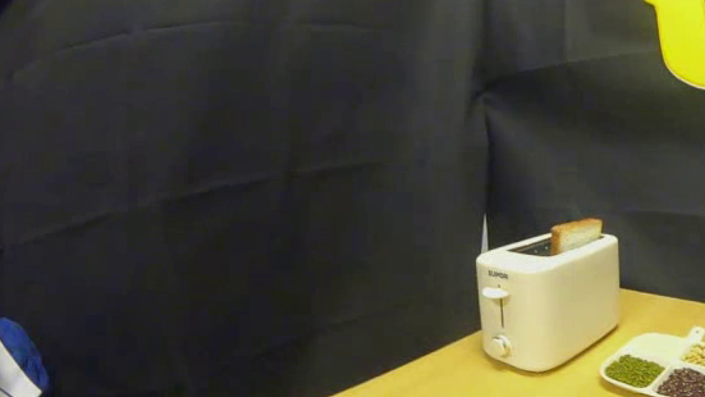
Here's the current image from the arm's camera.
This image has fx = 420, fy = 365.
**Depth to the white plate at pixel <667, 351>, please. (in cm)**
Maybe 38 cm.

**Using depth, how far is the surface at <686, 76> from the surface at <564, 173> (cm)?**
It's about 35 cm.

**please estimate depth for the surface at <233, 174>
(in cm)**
About 75 cm from the camera.

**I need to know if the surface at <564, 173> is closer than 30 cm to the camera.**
No

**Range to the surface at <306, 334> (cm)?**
About 78 cm.

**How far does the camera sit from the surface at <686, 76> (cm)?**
Maybe 56 cm.

